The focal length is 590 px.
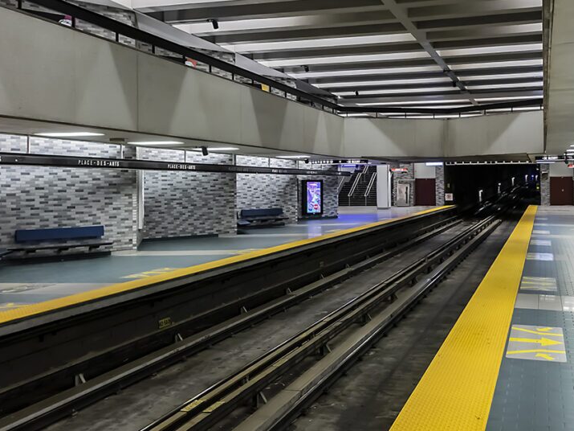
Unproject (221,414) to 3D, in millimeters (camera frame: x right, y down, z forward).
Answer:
(-596, 1817, 5349)

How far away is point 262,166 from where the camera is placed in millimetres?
23439

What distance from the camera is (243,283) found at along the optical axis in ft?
34.7

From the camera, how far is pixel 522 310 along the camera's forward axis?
8.23 metres

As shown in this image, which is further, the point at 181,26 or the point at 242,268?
the point at 181,26

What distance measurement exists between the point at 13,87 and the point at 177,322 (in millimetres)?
3886

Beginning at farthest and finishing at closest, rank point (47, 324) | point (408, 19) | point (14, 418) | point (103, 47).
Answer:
1. point (408, 19)
2. point (103, 47)
3. point (47, 324)
4. point (14, 418)

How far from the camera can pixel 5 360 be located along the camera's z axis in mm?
5746

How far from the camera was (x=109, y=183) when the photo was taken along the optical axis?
50.4ft

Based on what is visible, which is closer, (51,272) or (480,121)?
(51,272)

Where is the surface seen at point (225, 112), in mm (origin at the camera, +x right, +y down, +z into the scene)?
(-1304, -2202, 12486)

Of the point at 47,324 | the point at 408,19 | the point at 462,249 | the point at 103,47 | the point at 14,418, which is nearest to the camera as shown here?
the point at 14,418

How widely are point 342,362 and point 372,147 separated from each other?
1374 cm

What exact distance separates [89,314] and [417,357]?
13.2ft

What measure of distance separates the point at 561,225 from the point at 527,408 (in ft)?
72.0

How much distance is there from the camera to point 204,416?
5.09m

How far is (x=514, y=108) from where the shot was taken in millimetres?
20920

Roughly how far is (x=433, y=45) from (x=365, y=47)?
168 centimetres

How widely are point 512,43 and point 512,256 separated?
16.6 ft

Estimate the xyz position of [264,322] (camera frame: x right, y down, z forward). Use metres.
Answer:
(-0.36, 1.72, 9.46)

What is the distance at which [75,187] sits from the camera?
14708 mm

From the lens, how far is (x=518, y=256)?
14.1 meters
